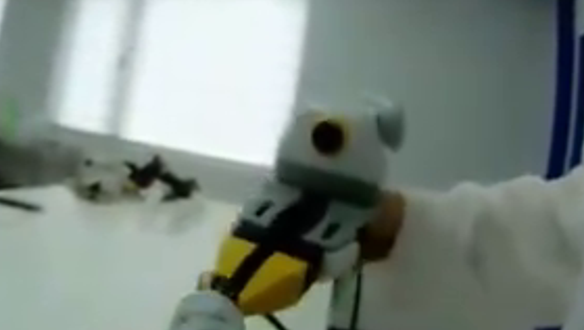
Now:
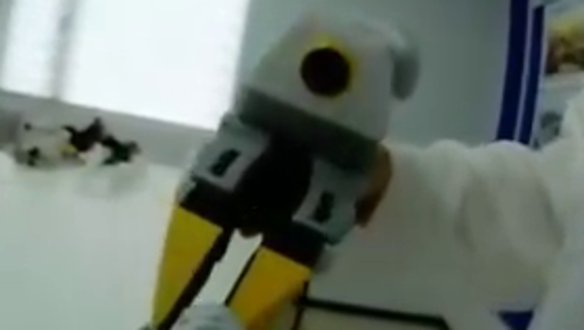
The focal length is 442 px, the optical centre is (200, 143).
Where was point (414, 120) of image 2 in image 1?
[466, 154]
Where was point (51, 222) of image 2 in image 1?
[112, 255]
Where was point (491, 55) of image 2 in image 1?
[540, 86]
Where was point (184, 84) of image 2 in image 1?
[243, 122]
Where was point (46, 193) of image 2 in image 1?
[107, 227]
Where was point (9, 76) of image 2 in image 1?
[69, 112]
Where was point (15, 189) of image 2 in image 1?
[76, 222]
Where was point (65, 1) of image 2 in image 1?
[123, 39]
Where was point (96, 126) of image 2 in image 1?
[156, 163]
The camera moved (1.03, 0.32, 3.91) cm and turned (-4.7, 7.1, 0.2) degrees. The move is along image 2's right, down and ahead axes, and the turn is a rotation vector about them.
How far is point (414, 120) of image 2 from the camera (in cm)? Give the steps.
Match in image 1: (466, 154)
Lens distortion: too large to triangulate
Depth ≈ 225.7 cm
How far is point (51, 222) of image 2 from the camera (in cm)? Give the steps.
Match in image 1: (112, 255)
Lens distortion: too large to triangulate
Depth ≈ 104.2 cm
